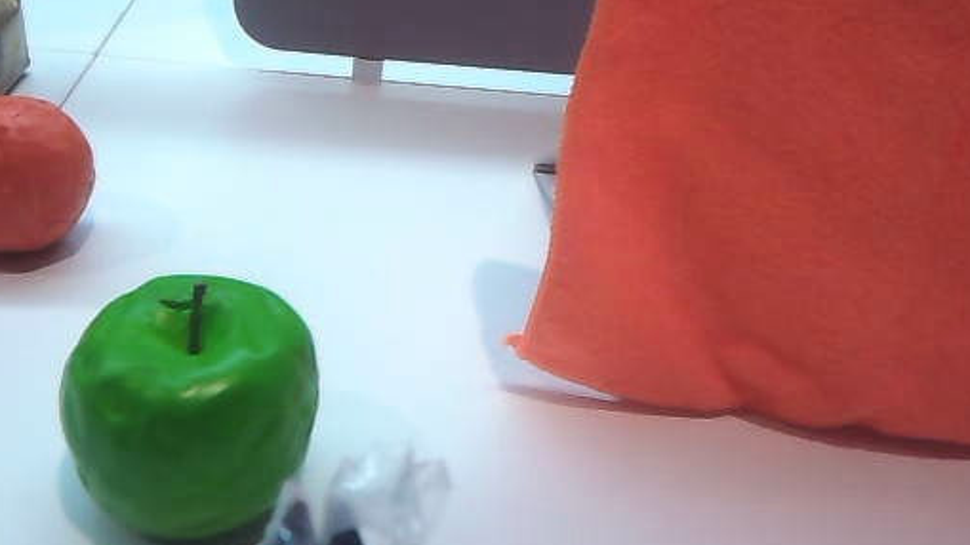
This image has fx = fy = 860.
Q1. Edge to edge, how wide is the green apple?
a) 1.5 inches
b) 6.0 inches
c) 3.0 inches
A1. c

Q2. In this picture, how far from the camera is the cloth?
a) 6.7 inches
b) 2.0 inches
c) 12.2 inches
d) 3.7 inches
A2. c

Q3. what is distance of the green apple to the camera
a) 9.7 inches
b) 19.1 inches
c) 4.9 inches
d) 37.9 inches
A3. a

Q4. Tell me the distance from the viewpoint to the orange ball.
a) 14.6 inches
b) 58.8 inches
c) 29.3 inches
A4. a

